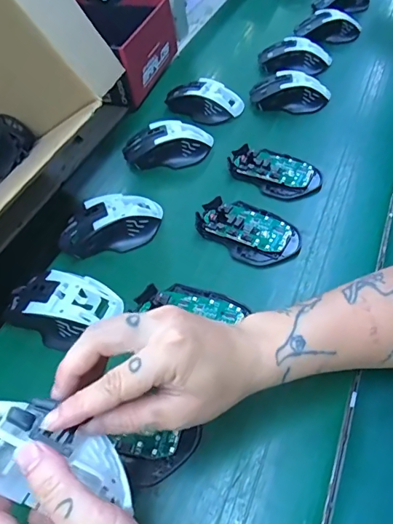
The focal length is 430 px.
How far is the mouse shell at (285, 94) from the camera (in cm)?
63.3
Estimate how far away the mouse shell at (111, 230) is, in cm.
48.5
